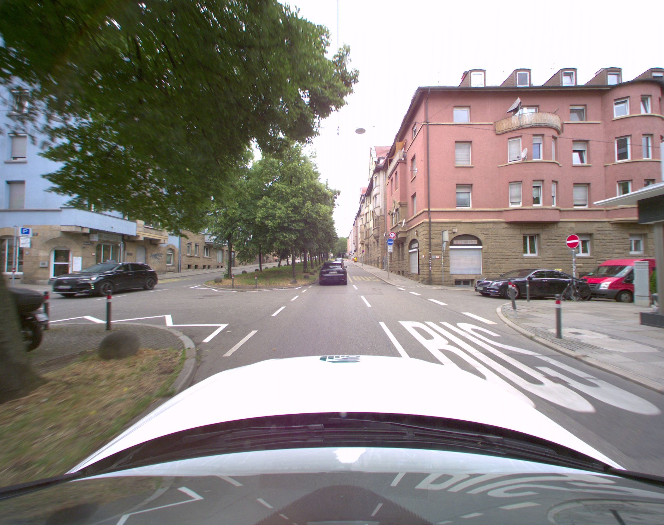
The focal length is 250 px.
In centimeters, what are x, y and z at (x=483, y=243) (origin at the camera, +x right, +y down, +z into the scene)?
(1087, -128, 1839)

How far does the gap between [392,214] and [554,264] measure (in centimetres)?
1418

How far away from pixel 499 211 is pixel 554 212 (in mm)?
3467

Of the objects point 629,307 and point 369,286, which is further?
point 369,286

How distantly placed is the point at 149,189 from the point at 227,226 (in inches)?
558

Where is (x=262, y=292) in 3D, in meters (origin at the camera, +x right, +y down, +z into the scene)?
(-3.91, 1.63, 13.15)

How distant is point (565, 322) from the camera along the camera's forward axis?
6.22 meters

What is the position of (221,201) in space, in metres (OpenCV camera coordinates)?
(-2.24, -1.14, 4.81)

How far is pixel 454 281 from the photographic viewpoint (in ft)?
59.8

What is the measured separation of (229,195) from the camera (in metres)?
4.78

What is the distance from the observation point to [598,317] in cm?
666

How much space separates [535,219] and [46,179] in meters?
23.2

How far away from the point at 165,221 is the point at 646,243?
28.0 meters

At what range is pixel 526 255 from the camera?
60.7ft

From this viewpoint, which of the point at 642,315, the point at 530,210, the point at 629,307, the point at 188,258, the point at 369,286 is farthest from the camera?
the point at 188,258

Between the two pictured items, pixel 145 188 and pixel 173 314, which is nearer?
pixel 145 188

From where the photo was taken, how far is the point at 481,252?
18.5 m

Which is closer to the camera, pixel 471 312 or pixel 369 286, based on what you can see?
pixel 471 312

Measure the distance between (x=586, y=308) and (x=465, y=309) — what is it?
365cm

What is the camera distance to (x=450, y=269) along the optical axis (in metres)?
18.4

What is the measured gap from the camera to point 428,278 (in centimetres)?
1826

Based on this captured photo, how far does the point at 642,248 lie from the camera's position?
17.4 metres

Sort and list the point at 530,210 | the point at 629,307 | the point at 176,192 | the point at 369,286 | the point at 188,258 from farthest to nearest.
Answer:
the point at 188,258 > the point at 530,210 > the point at 369,286 > the point at 629,307 > the point at 176,192
